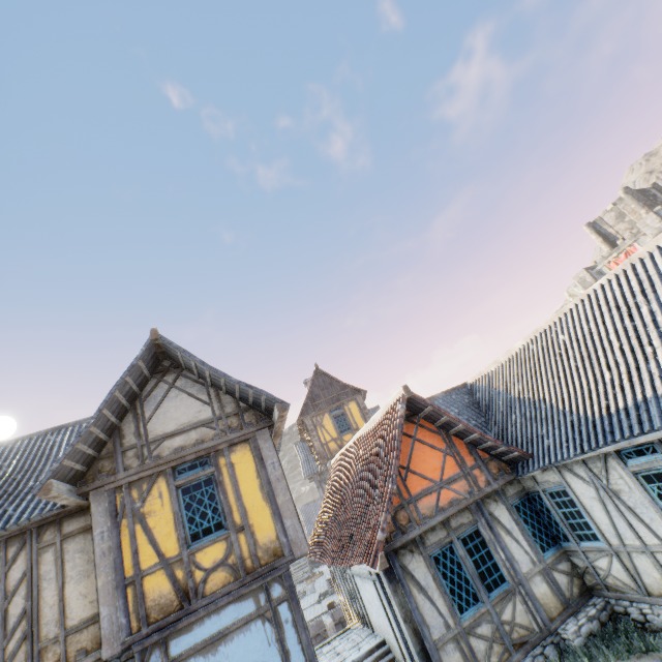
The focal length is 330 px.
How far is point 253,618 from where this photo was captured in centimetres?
663

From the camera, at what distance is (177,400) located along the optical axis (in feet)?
28.4

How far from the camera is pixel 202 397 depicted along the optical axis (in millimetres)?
8836

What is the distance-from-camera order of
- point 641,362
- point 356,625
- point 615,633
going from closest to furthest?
1. point 641,362
2. point 615,633
3. point 356,625

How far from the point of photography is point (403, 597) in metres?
7.18

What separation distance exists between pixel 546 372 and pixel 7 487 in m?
14.1

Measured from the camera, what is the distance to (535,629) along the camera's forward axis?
7.35m

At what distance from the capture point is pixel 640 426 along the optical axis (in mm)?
5902

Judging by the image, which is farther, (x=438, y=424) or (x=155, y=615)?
(x=438, y=424)

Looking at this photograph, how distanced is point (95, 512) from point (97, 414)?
83.4 inches

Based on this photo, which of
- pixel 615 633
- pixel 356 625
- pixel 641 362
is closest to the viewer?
pixel 641 362

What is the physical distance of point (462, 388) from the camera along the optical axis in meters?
12.7

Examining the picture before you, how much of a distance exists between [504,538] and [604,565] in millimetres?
2038

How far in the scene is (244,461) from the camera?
8.24m

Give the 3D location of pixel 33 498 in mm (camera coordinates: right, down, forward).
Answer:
(-7023, 3945, 7816)

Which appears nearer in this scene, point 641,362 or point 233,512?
point 641,362

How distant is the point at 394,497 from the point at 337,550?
9.82 ft

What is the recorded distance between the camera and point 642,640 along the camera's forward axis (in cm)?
634

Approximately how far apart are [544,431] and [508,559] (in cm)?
316

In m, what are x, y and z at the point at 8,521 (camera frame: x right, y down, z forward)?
(-6.93, 4.11, 7.12)

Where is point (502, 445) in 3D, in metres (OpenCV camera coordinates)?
(4.29, 2.87, 8.30)

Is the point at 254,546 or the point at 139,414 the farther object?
the point at 139,414

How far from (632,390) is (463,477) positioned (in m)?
4.04
